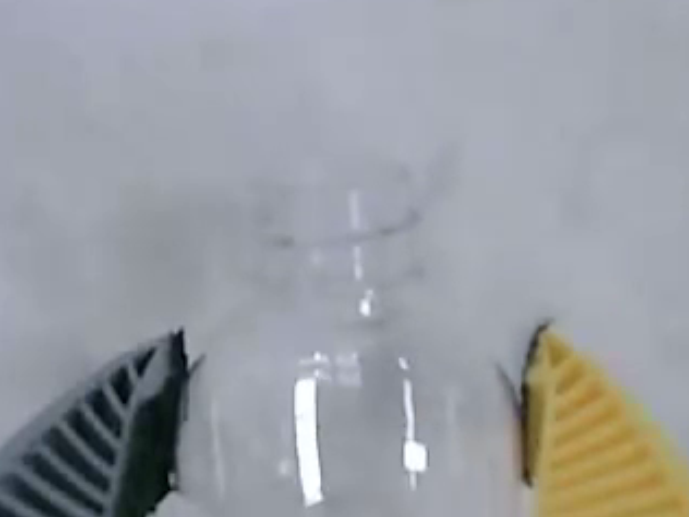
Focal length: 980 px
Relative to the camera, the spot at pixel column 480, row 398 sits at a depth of 145 millimetres.
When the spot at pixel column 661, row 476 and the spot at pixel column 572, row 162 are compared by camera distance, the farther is the spot at pixel column 572, row 162.
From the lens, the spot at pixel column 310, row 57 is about 147 millimetres away.
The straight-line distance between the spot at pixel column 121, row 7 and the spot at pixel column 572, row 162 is 72 millimetres.
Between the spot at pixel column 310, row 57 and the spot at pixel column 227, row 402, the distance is 53 millimetres.
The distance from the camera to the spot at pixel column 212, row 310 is 152 millimetres.
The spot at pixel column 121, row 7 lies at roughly 146 millimetres from the camera.
